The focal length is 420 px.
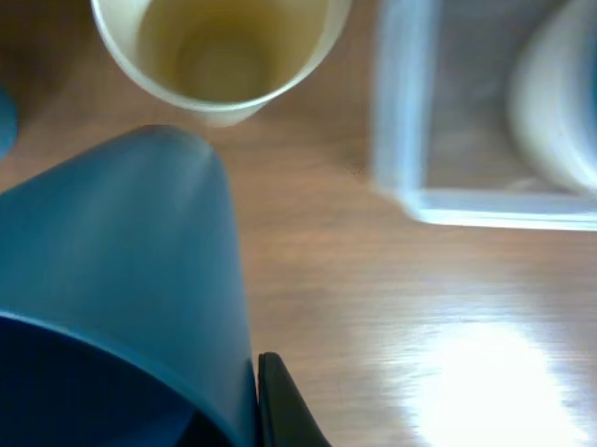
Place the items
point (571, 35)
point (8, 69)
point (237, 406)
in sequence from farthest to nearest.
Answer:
1. point (8, 69)
2. point (571, 35)
3. point (237, 406)

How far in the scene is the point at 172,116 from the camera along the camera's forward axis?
0.314 metres

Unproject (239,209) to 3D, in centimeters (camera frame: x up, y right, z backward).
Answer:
(1.1, -4.7, -33.1)

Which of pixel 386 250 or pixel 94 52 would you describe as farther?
pixel 386 250

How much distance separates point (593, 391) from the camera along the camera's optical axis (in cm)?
40.5

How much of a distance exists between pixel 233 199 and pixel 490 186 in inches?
8.28

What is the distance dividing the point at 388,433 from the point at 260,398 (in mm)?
354

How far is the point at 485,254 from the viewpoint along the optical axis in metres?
0.370

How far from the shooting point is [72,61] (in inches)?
11.67

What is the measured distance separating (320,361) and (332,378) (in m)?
0.019

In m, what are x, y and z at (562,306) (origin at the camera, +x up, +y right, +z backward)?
(-0.072, 0.228, -0.388)

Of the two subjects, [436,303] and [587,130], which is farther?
[436,303]

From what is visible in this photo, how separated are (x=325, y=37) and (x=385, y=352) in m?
0.282

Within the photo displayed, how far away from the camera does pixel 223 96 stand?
0.316 meters

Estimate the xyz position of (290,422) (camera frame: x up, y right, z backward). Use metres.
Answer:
(-0.030, -0.001, -0.063)

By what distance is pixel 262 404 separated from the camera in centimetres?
7.0

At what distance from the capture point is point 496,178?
36.0 cm

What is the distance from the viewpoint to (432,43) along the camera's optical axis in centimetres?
33.7

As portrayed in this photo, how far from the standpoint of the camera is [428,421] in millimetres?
384

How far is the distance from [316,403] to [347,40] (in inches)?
11.73

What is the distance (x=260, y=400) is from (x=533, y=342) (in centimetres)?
38.8

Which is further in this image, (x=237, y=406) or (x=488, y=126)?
(x=488, y=126)

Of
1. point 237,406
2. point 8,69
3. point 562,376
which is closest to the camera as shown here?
point 237,406
